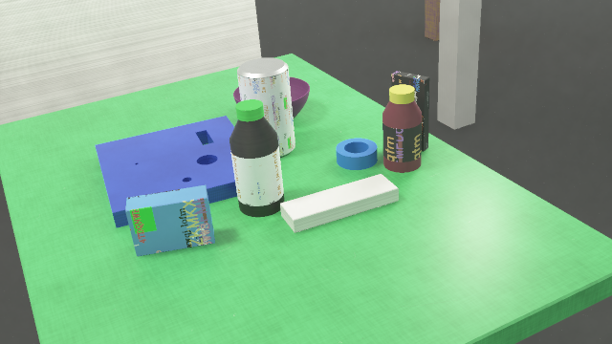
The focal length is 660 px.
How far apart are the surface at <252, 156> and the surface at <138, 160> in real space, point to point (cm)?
21.5 centimeters.
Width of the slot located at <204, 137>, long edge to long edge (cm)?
1.6 centimeters.
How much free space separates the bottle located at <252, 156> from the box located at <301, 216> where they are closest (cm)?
1.0 centimeters.
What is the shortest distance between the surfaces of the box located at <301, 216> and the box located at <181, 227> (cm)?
7.8 centimeters.
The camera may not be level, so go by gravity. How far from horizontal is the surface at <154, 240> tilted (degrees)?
90 deg.
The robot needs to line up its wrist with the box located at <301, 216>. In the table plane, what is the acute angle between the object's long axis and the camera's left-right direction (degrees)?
24 deg.
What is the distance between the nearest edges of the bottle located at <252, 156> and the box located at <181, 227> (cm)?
4.3 centimeters.
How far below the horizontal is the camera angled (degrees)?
29 deg.
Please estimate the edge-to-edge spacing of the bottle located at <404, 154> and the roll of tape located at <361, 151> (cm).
0.9 centimeters.
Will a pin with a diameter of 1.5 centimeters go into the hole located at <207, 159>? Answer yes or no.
Yes.
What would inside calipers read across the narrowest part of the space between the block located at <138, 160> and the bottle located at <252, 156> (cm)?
0.6 centimeters.
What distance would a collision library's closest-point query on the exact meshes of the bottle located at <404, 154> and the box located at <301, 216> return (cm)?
3.8 centimeters.
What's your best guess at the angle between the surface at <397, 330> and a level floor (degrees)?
0 deg.
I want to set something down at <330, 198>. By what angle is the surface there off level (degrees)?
0 deg.
